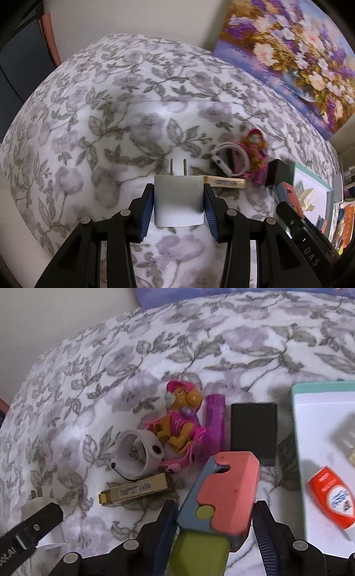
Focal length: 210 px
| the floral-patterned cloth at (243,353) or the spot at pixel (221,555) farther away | the floral-patterned cloth at (243,353) |
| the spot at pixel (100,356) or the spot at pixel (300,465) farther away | the spot at pixel (100,356) |
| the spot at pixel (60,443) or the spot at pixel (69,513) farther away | the spot at pixel (60,443) |
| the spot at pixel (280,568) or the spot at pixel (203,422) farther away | the spot at pixel (203,422) |
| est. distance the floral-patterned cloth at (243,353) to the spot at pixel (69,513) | 302 mm |
